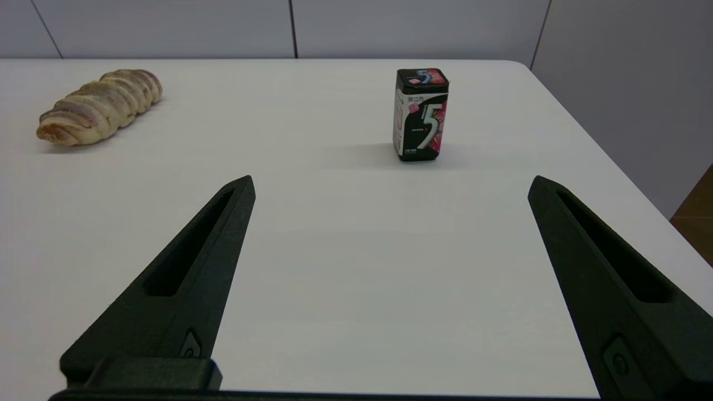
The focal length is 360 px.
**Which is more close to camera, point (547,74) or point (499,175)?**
point (499,175)

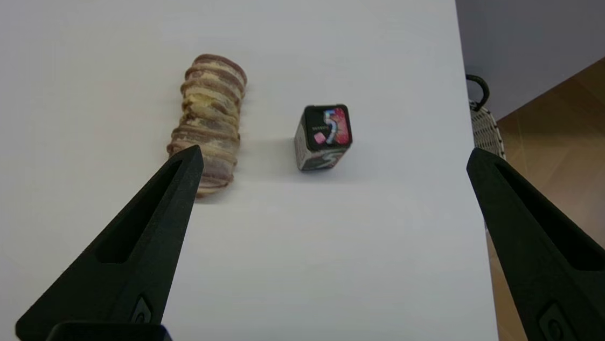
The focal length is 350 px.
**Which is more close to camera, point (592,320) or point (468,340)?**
point (592,320)

